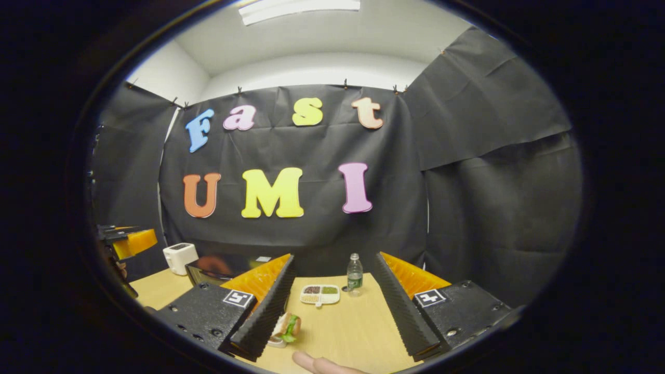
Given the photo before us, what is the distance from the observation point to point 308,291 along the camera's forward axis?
0.585 m

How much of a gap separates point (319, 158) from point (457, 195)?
78.1 centimetres

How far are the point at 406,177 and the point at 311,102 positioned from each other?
825 mm

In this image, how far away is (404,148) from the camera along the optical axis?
0.972 m

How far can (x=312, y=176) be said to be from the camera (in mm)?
928

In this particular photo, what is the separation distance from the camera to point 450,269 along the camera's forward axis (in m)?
0.628

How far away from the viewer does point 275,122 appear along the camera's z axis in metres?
0.939

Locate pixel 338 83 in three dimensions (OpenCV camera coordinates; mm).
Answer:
(43, -913, 1025)

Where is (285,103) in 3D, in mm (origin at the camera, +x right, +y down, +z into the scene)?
(-323, -664, 957)

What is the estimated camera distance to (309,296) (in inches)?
21.43

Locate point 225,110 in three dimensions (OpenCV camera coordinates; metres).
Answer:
(-0.746, -0.627, 0.847)

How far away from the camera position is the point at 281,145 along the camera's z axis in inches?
36.71

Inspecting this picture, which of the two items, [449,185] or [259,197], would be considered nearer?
[449,185]

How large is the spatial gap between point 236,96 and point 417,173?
1381 millimetres

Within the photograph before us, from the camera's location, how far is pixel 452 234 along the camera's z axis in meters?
0.671

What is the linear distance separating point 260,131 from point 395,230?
1066 millimetres

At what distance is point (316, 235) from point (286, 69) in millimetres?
1494

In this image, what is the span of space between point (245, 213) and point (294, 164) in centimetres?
43.0

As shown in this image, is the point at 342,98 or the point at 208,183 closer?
the point at 208,183

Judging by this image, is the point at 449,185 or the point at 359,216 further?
the point at 359,216

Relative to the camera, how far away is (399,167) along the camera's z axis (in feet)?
3.146
